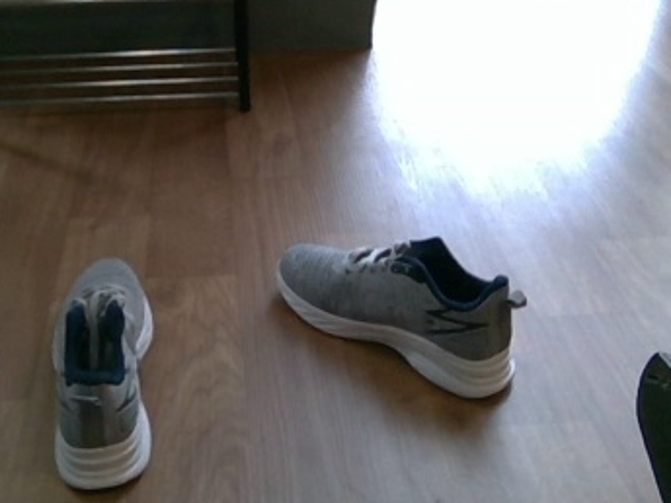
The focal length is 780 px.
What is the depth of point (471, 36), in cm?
155.8
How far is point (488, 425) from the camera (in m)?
0.73
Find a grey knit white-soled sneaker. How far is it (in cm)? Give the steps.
Pixel: (406, 297)
Opposite edges: (298, 245), (510, 346)
Span in pixels = √((510 - 298)² + (346 - 245)²) = 235 px
True span ≈ 24.9 cm
Depth = focal length · true span / span in pixels = 780 · 24.9 / 235 = 82.6 cm
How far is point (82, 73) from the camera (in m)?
1.41
